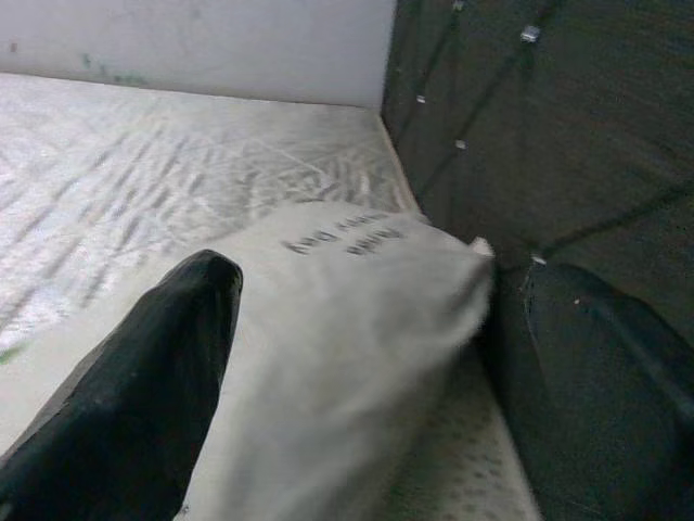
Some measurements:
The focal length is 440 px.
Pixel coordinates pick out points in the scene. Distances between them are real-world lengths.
The spot at pixel x=357, y=370 lies at a distance from the spot at pixel x=480, y=422 of about 8.5 in.
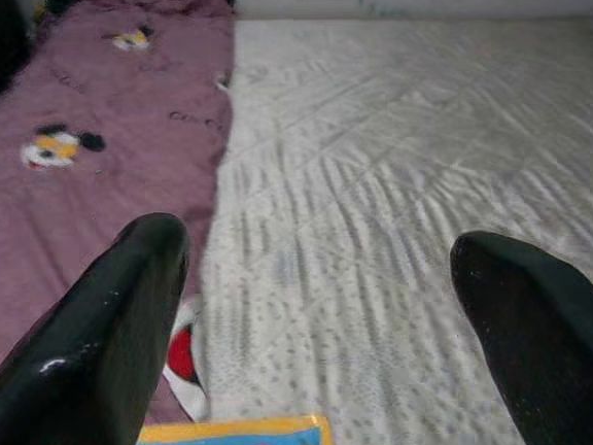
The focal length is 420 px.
The spot at pixel x=262, y=275 lies at a distance from the spot at pixel x=462, y=150 of about 17.6 in.
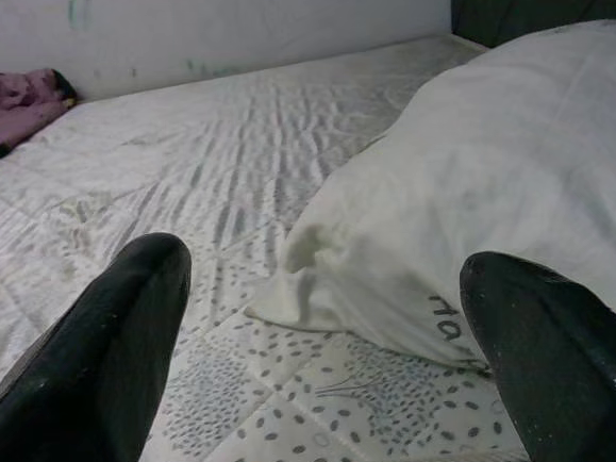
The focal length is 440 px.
The spot at pixel x=564, y=296 lies at a distance from the spot at pixel x=576, y=324 of about 0.3 in.
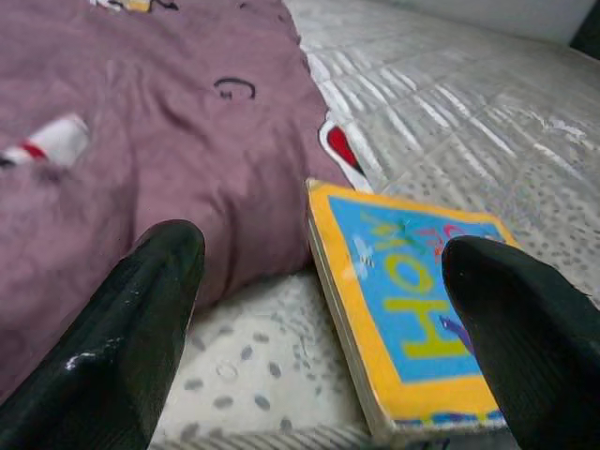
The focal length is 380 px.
The spot at pixel x=339, y=106 lies at a distance from the spot at pixel x=454, y=406 of about 15.2 in.
